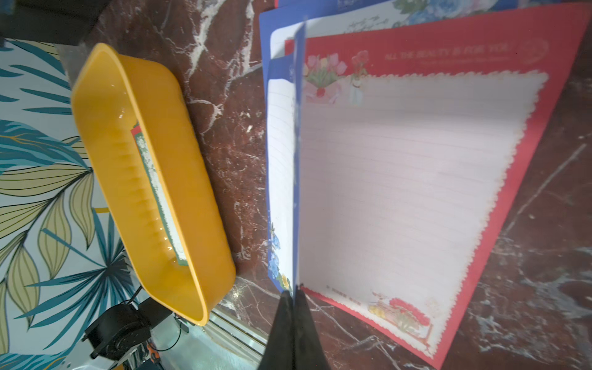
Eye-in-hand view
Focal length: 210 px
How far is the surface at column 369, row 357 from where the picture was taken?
23.2cm

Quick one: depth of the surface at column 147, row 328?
45.0cm

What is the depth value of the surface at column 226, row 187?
28.8cm

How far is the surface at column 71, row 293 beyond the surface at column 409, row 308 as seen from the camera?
42.0cm

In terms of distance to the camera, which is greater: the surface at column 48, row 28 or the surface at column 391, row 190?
The surface at column 48, row 28

